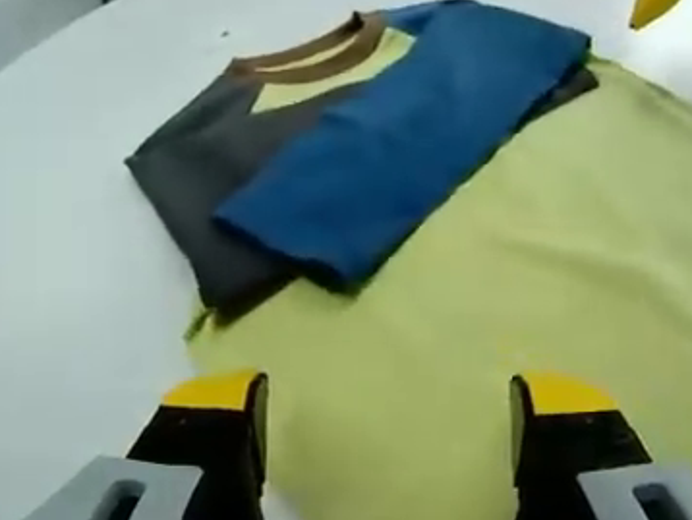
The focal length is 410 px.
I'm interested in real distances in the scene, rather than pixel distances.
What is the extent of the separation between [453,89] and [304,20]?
22.3cm

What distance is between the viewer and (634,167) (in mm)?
194

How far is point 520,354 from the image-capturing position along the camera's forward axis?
5.88 inches

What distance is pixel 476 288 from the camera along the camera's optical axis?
170 mm

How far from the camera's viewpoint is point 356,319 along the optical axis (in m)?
0.17

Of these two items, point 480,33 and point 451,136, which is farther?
point 480,33

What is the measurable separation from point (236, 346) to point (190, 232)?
68 mm

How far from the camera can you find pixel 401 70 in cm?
27.0

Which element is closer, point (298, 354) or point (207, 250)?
point (298, 354)

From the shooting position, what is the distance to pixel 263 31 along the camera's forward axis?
14.55 inches

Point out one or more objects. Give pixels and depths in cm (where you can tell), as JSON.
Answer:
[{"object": "large round white table", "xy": [43, 254]}, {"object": "yellow-green template mat", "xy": [640, 292], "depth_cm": 15.1}, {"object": "folded T-shirt", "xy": [370, 138], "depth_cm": 22.4}]

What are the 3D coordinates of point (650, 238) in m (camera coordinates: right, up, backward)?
(0.152, 0.005, -0.165)

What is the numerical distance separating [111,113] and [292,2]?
0.25 metres

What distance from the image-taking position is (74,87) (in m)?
0.38

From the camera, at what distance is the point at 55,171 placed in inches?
11.02

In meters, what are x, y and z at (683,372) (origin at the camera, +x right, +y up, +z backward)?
(0.138, -0.055, -0.126)

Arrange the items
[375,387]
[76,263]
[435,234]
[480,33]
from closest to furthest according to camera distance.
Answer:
1. [375,387]
2. [435,234]
3. [76,263]
4. [480,33]

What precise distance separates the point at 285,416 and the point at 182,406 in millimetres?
65
